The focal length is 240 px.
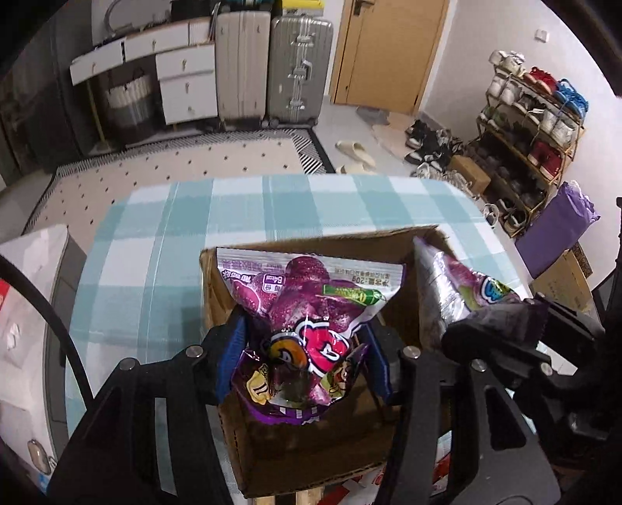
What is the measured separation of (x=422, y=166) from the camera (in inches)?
60.56

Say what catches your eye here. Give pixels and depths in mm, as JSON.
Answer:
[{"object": "open brown cardboard box", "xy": [311, 446], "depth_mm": 180}]

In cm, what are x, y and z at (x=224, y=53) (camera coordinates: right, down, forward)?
(-52.8, -125.2, 112.8)

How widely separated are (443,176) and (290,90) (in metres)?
1.25

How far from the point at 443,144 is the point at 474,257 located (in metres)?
1.83

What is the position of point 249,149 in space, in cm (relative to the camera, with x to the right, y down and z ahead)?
(-36.5, -62.7, 146.2)

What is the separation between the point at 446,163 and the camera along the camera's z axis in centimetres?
157.2

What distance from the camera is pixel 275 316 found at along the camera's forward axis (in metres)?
0.09

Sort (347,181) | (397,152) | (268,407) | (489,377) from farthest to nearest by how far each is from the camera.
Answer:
(397,152)
(347,181)
(268,407)
(489,377)

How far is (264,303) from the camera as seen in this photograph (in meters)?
0.10

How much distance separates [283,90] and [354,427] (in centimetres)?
180.1

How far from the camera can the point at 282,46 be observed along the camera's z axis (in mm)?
1163

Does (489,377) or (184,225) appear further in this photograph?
(184,225)

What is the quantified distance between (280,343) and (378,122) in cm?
240.9

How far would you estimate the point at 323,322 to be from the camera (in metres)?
0.09

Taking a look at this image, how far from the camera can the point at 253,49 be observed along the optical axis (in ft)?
3.80

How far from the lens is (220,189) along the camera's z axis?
15.63 inches

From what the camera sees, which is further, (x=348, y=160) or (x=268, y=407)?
(x=348, y=160)
